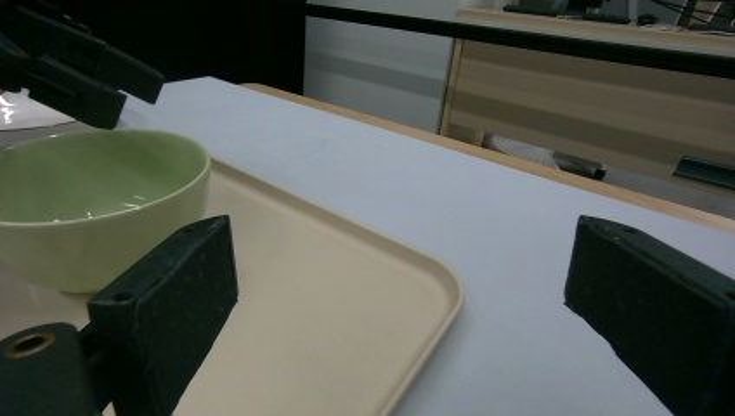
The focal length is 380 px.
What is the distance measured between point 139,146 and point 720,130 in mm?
1408

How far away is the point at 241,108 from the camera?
0.54m

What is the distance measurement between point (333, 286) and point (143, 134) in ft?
0.55

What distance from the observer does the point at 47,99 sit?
199 millimetres

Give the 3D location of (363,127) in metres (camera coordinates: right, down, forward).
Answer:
(-0.005, -0.107, 0.502)

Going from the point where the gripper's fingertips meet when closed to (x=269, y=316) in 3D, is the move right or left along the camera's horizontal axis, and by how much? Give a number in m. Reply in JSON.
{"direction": "left", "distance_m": 0.063}

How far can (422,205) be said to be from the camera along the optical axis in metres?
0.33

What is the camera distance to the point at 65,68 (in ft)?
0.64

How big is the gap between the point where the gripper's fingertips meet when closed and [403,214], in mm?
206

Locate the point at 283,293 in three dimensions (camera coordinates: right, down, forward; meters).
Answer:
(-0.050, 0.051, 0.224)

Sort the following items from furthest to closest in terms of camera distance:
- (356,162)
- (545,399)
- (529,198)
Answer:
(356,162)
(529,198)
(545,399)

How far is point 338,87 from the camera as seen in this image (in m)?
1.79

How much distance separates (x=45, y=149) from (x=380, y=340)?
235mm

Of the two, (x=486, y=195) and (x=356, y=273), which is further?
(x=486, y=195)

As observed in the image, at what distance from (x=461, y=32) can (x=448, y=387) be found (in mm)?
1101

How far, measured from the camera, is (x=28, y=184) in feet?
0.74

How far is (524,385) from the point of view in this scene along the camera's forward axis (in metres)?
0.18

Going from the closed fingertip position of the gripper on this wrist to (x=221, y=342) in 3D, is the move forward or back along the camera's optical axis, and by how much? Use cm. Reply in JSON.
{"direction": "forward", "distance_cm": 7.9}

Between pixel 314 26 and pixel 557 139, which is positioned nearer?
pixel 557 139

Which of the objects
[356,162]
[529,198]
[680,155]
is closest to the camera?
[529,198]

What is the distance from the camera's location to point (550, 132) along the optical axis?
1335 millimetres

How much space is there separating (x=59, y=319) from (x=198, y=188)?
0.10 m

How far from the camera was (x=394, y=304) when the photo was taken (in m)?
0.22

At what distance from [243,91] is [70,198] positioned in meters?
0.41

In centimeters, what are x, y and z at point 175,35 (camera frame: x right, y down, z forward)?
(-60.4, -54.4, 118.4)

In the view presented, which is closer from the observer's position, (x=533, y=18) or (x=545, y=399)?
(x=545, y=399)

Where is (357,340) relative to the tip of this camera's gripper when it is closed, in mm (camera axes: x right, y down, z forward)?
(-14, 64, 86)
